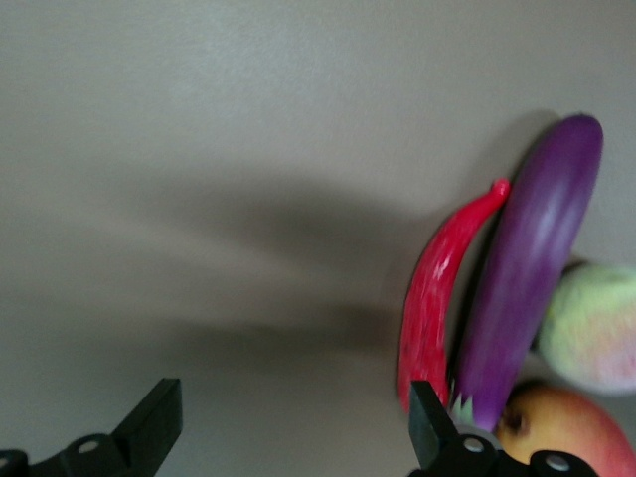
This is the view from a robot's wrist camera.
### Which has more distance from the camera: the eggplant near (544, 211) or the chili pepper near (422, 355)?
It's the chili pepper.

